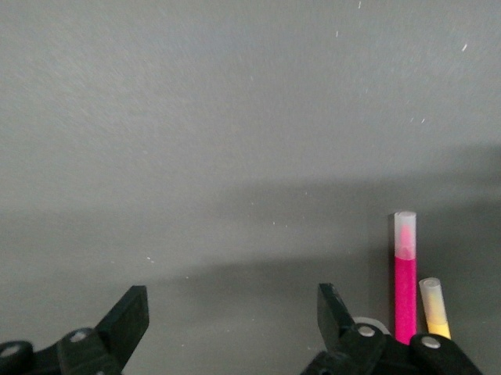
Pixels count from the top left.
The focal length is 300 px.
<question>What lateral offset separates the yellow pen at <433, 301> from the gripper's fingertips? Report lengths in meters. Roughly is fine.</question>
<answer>I'd say 0.16 m to the right.</answer>
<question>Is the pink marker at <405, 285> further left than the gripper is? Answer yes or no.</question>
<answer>no</answer>
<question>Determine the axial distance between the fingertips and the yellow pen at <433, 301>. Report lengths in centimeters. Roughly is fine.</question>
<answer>The yellow pen at <433, 301>: 8 cm.</answer>
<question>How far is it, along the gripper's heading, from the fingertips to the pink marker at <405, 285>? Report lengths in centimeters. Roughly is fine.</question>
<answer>About 7 cm along the axis.</answer>
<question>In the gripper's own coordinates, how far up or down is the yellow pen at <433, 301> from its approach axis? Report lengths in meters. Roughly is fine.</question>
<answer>Go 0.03 m down.</answer>
